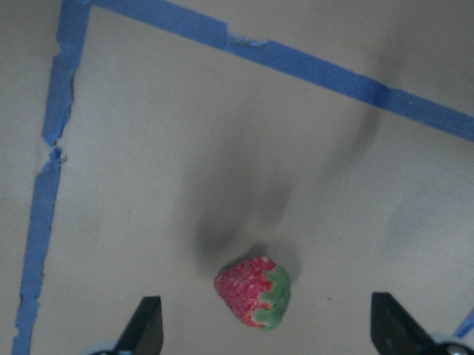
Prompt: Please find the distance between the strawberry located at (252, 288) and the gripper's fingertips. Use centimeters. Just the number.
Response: 1.5

